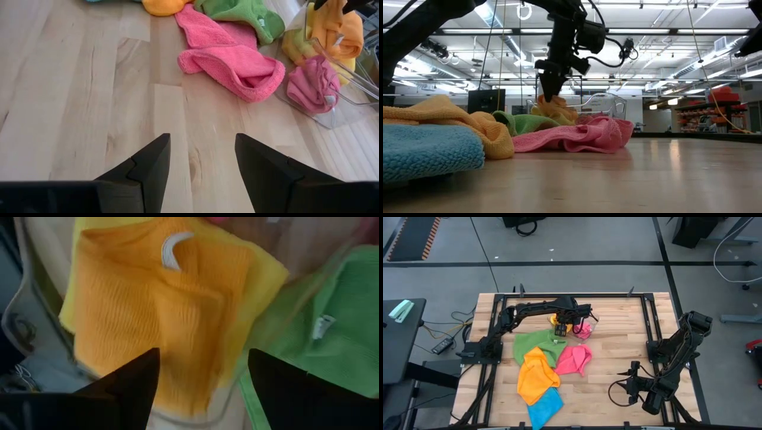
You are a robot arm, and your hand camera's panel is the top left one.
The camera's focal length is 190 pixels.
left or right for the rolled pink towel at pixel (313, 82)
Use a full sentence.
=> The rolled pink towel at pixel (313, 82) lies to the gripper's right.
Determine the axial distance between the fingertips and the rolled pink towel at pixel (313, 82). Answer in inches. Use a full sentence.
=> The approach depth from the fingertips to the rolled pink towel at pixel (313, 82) is about 9.0 inches.
